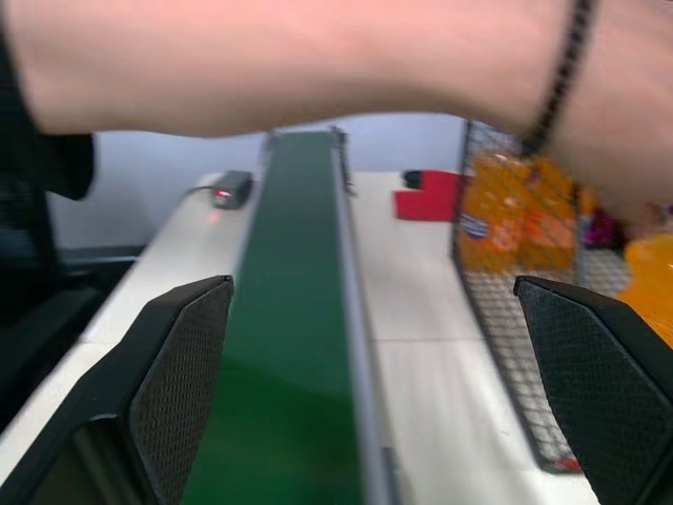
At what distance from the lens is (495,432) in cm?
29.0

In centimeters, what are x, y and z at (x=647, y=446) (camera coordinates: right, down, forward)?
(4.6, 2.8, 6.1)

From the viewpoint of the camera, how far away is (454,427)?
0.294 m

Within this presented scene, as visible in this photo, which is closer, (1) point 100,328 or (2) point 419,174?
(1) point 100,328

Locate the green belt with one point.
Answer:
[288, 317]

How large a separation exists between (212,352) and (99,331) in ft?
1.085

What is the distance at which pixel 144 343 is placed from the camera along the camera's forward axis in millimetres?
66

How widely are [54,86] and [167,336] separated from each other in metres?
0.145

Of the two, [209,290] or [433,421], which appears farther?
[433,421]

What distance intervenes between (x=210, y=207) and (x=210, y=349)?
0.532 metres

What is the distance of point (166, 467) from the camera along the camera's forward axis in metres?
0.064

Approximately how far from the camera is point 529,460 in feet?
0.894

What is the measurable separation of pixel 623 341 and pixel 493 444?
25.2cm

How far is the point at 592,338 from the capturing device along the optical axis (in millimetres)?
73

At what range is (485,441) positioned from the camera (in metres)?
0.285

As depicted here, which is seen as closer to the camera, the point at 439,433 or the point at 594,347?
the point at 594,347

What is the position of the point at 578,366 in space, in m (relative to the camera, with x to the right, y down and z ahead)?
(0.045, 0.021, 0.077)

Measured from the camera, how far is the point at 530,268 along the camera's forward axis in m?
0.432
